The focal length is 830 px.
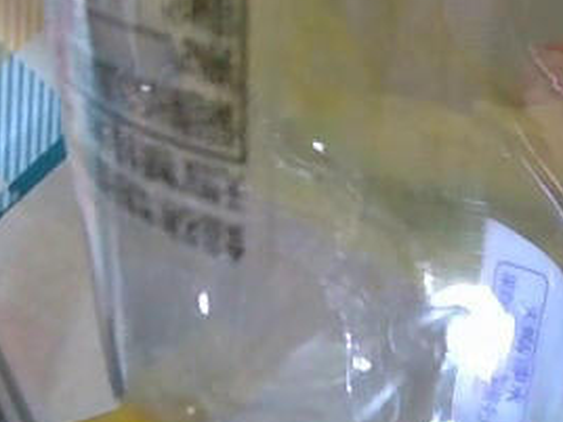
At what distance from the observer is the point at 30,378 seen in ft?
1.988

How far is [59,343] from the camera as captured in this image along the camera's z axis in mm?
608

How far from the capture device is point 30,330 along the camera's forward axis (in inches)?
24.90

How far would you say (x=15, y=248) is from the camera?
27.56 inches
